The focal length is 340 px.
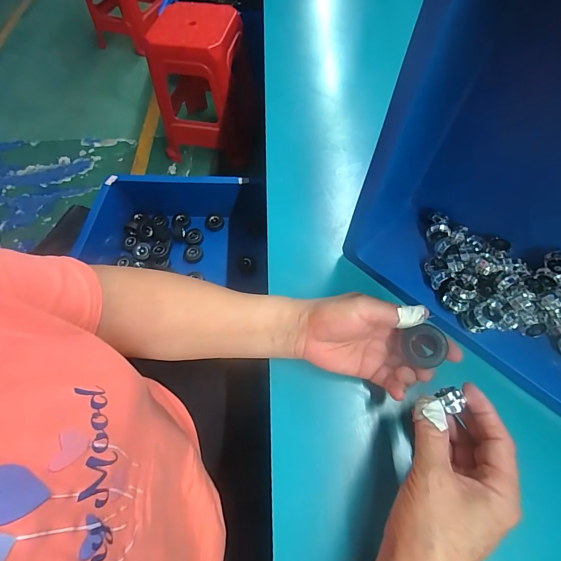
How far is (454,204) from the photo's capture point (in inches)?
14.84

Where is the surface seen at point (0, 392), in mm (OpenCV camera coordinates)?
(-151, 59, 187)

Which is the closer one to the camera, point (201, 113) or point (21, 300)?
point (21, 300)

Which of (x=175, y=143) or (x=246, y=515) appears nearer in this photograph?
(x=246, y=515)

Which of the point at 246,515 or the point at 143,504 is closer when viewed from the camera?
the point at 143,504

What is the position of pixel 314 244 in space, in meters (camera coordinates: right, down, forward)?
(0.042, -0.046, 0.411)

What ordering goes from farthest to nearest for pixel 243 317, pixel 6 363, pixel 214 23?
pixel 214 23
pixel 243 317
pixel 6 363

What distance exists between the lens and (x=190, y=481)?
1.194 ft

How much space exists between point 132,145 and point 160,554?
1.673 m

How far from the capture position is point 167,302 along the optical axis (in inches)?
12.64

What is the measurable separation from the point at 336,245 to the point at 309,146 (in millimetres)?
168

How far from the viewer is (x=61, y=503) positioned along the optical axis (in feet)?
0.634

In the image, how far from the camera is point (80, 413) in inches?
8.79

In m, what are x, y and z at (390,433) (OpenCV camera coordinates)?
(0.104, 0.143, 0.333)

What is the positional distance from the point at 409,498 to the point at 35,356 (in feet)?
0.843

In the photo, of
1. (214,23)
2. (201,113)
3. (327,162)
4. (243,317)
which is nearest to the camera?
(243,317)

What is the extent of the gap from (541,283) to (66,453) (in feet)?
1.382

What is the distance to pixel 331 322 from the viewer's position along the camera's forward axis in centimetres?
29.9

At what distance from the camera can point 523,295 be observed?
0.333 m

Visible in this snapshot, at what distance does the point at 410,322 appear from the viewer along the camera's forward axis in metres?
0.296

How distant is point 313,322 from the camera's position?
12.01 inches

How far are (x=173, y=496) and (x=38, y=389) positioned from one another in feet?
0.569

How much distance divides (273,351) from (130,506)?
155 mm
